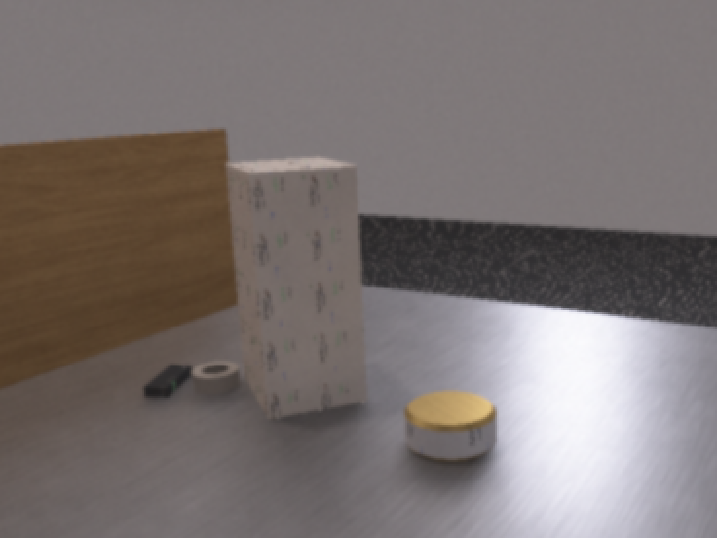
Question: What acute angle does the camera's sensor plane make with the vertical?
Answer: 13 deg

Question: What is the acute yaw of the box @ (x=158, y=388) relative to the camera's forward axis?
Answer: 11 deg

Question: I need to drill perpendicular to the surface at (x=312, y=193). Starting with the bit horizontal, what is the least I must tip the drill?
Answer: 0 deg

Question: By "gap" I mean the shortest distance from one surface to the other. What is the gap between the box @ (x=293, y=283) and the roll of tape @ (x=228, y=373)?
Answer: 0.8 centimetres

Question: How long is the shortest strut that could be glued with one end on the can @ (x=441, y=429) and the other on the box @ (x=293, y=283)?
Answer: 8.8 centimetres

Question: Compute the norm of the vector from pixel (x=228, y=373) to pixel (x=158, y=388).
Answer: 7.7 centimetres

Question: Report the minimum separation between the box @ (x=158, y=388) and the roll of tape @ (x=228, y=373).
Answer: 1.5 centimetres

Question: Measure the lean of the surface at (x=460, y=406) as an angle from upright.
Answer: 90 deg

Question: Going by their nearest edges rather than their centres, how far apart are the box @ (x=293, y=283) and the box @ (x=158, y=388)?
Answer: 6.5 centimetres

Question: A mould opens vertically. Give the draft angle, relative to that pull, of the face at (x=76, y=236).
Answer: 0 deg

